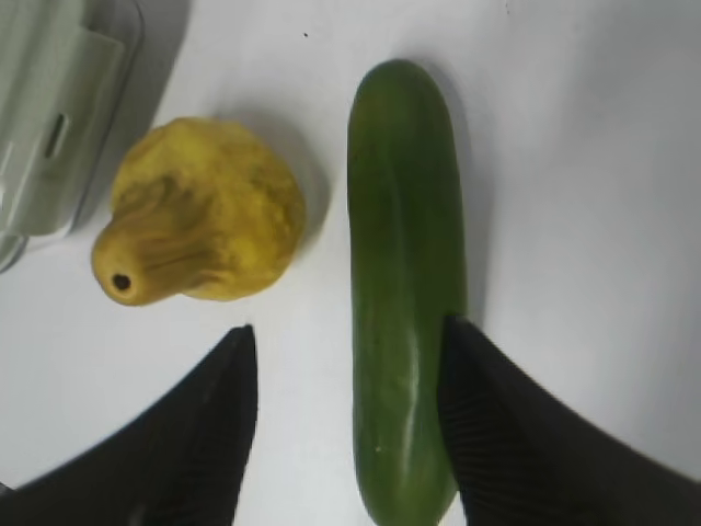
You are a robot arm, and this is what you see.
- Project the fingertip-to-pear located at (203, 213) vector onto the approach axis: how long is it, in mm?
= 67
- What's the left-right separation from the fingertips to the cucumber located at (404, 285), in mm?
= 20 right
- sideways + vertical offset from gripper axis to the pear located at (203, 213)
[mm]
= 46 left, 9 up
